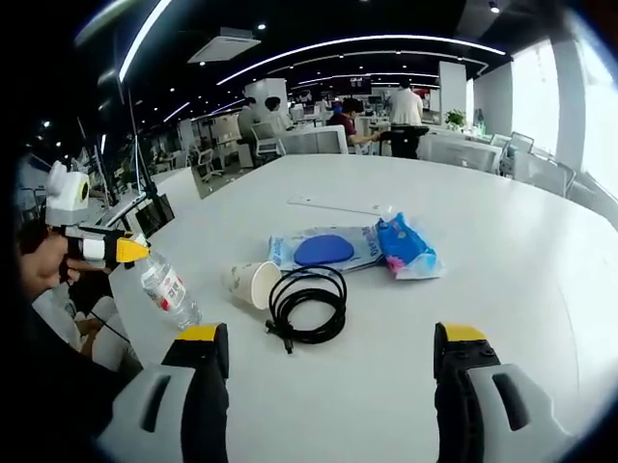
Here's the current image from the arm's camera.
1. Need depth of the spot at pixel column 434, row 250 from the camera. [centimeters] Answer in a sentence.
From where the picture was taken, the spot at pixel column 434, row 250 is about 29.6cm away.
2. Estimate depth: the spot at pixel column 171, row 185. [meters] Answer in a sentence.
The depth of the spot at pixel column 171, row 185 is 1.631m.
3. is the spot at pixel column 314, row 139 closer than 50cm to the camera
No.
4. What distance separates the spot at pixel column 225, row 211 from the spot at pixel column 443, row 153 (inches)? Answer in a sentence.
The real-world distance between the spot at pixel column 225, row 211 and the spot at pixel column 443, row 153 is approximately 41.0in.
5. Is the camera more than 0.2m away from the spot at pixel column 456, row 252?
Yes.
